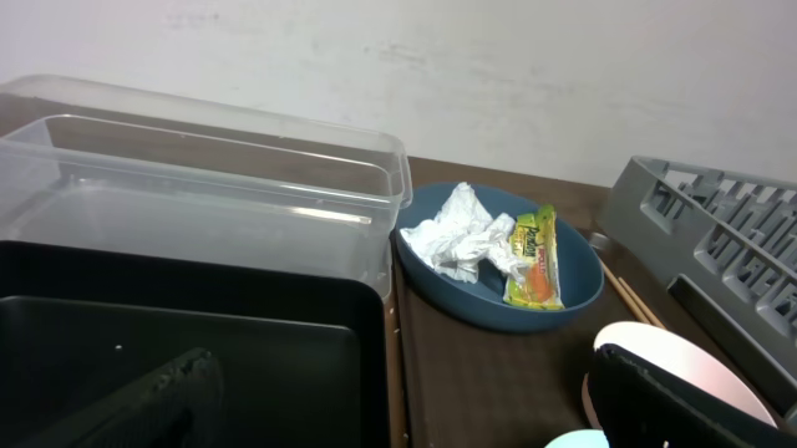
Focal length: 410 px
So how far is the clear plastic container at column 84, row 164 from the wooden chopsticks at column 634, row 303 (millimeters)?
Estimated: 493 mm.
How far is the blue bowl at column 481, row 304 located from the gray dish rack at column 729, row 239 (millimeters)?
Around 278 mm.
